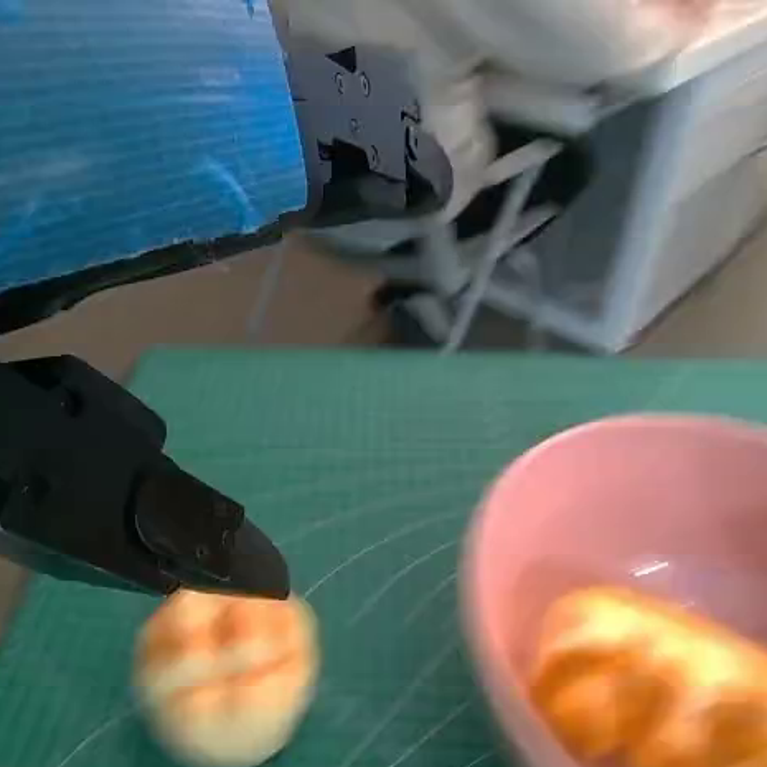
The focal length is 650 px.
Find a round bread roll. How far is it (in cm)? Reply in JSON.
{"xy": [223, 663], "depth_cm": 25.4}
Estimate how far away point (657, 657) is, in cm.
24.0
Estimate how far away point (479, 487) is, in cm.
37.3
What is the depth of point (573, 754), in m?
0.24
